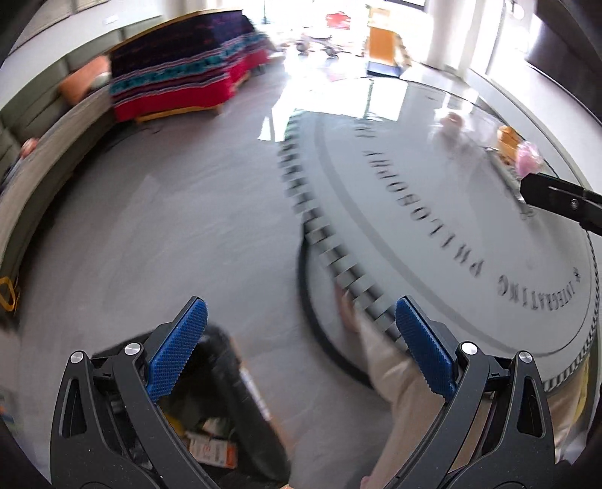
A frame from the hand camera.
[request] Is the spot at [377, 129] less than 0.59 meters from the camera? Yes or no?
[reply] yes
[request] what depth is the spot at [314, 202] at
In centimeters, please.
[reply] 23.9 centimeters
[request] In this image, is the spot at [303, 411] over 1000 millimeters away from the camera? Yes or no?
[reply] no
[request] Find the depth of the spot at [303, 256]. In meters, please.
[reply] 0.677 meters
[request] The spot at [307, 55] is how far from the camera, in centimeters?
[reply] 216.8 centimeters
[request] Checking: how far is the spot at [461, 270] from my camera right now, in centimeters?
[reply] 19.6 centimeters
